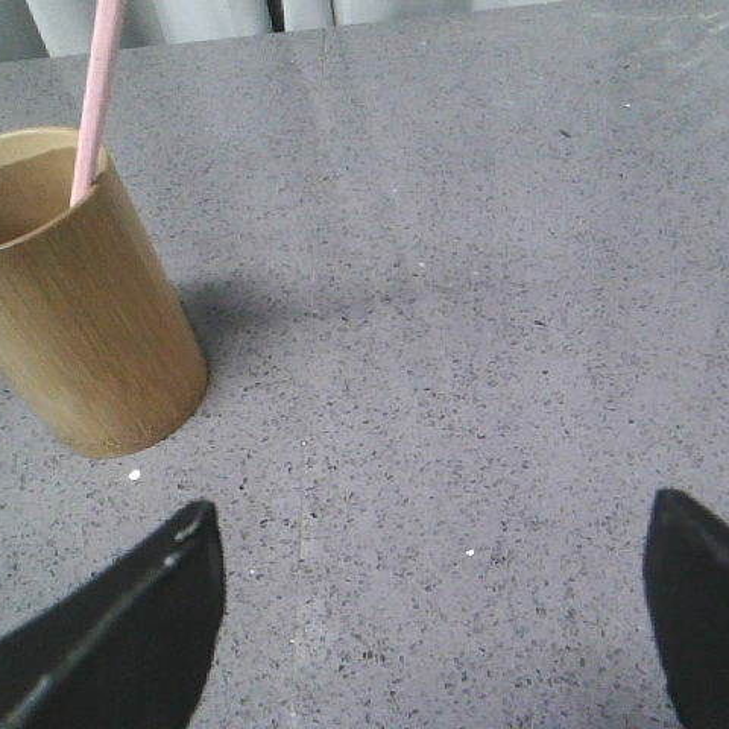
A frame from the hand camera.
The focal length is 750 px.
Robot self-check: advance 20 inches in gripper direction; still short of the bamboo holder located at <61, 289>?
nope

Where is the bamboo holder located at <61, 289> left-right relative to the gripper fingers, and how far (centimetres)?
14.2 to the left

